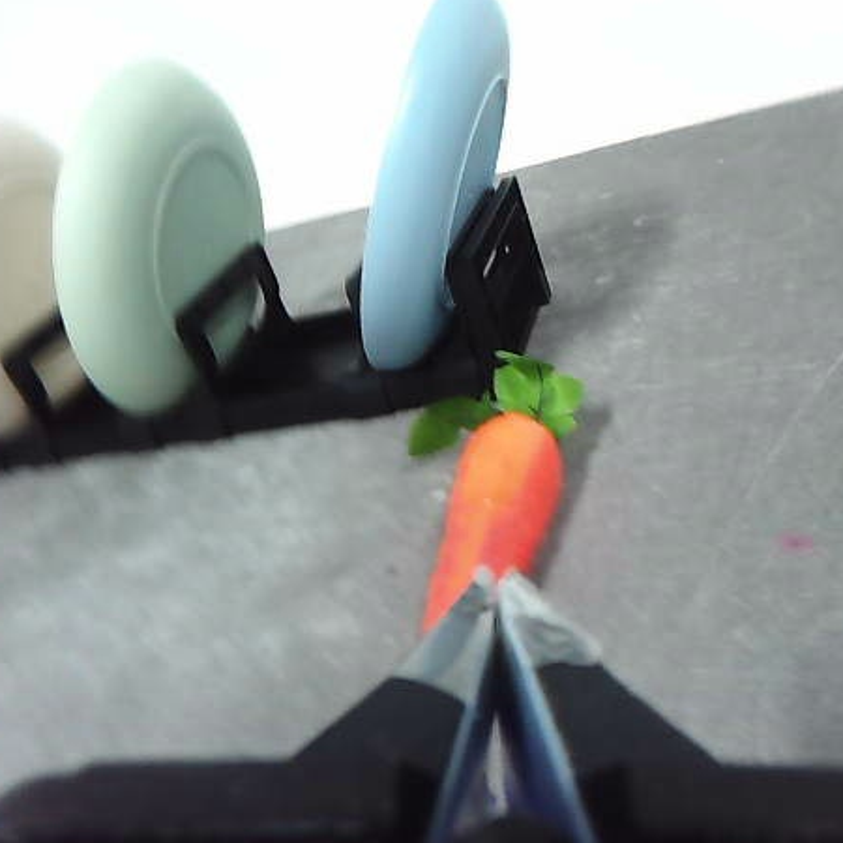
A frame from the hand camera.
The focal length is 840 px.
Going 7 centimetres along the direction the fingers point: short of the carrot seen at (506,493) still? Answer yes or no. Yes
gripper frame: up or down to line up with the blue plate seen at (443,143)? Shift up.
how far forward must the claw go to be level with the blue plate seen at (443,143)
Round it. 26 centimetres or so.
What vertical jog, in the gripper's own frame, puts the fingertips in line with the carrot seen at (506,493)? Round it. Move 6 centimetres down.
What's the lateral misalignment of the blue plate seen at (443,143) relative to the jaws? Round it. 2 centimetres left, roughly.
